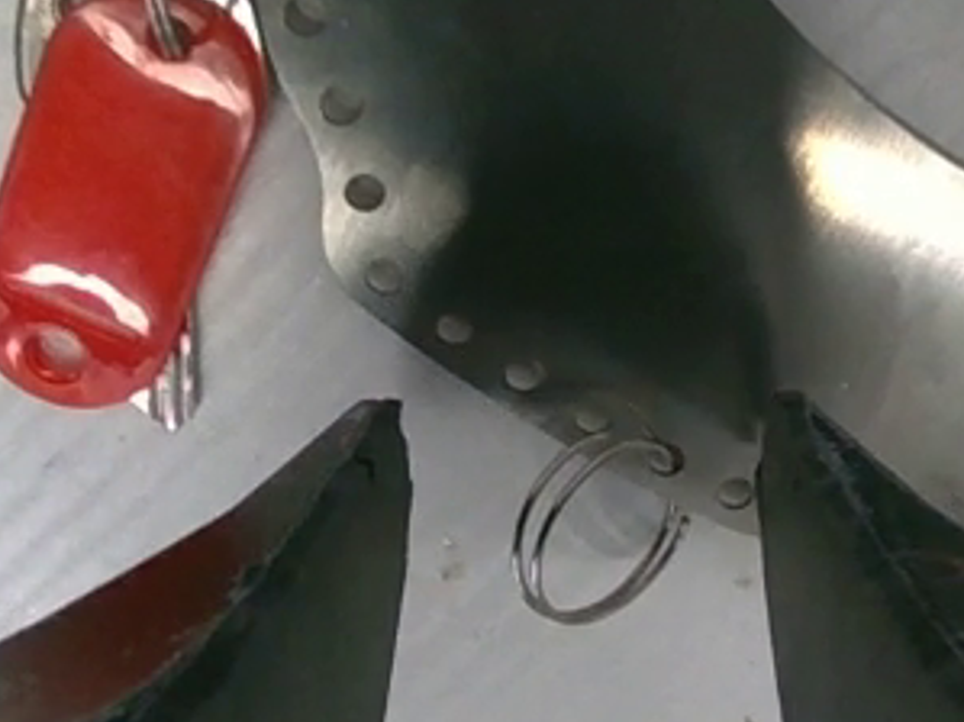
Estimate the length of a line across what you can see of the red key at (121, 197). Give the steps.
Real size ~ 2.2 cm
Endpoints: (9, 169), (221, 222)
Size in pixels = sqrt((221 - 9)**2 + (222 - 169)**2) = 219 px
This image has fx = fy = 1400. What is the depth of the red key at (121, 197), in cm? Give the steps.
Distance = focal length * real size / size in pixels = 1400 * 2.2 / 219 = 14.1 cm
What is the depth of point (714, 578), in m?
0.175
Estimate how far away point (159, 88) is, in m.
0.144
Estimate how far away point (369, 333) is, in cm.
16.0
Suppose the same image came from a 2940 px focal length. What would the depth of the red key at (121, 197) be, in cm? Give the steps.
Distance = focal length * real size / size in pixels = 2940 * 2.2 / 219 = 29.5 cm
